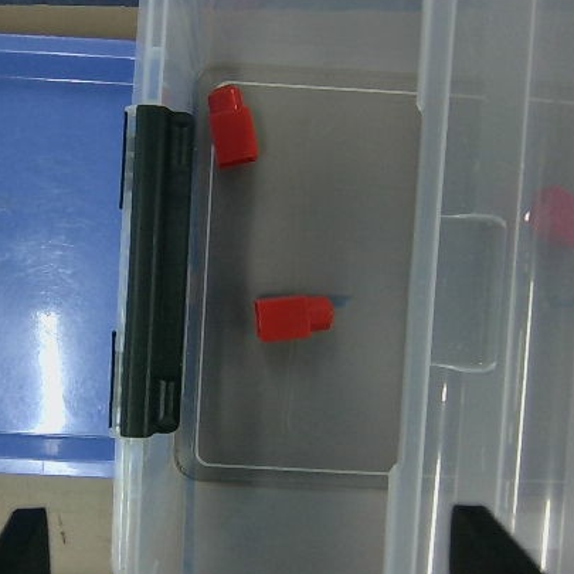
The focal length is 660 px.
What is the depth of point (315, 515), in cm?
52.8
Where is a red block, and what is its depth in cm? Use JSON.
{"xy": [234, 139], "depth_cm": 48.9}
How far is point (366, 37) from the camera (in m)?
0.521
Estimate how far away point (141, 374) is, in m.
0.352
